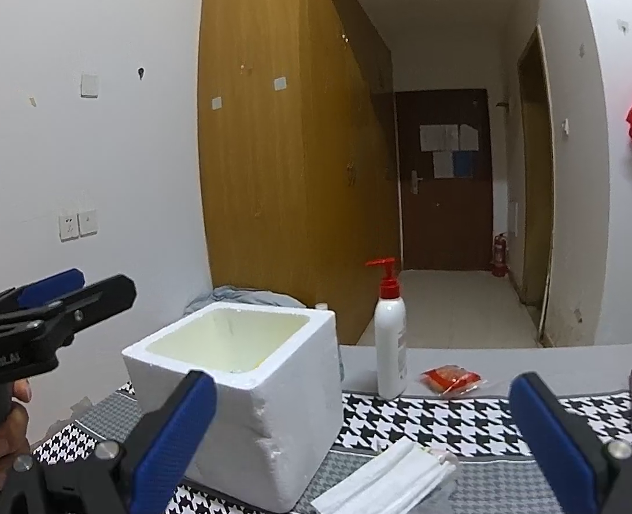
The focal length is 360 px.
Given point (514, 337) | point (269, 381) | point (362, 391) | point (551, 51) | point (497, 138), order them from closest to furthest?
1. point (269, 381)
2. point (362, 391)
3. point (551, 51)
4. point (514, 337)
5. point (497, 138)

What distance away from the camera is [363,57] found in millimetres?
2440

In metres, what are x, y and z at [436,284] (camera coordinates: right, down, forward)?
(1.208, 0.273, 3.405)

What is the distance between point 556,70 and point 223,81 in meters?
1.769

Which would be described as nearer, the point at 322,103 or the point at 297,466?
the point at 297,466

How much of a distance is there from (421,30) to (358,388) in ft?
11.795

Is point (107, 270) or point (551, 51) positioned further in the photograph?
point (551, 51)

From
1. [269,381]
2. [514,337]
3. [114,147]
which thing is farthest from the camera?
[514,337]

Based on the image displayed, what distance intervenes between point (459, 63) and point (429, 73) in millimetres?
362

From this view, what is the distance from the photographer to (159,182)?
4.884ft

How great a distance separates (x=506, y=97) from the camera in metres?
2.963

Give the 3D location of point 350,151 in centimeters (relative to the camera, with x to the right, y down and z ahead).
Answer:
(20.8, -66.5, 216.9)

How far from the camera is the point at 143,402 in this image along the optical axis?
0.327m

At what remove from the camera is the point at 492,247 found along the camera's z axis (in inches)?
141.90

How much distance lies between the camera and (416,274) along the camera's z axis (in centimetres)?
383.9

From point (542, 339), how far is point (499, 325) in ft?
1.407

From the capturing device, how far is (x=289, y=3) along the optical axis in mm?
1381

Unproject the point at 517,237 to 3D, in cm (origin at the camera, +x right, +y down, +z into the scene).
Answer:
(184.0, -20.0, 287.6)

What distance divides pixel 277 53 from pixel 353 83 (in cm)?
90.7

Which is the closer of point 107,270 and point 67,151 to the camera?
point 67,151

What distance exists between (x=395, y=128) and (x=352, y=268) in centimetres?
224.4

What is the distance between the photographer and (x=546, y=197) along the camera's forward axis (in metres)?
2.296

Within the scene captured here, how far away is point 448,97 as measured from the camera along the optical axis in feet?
11.324
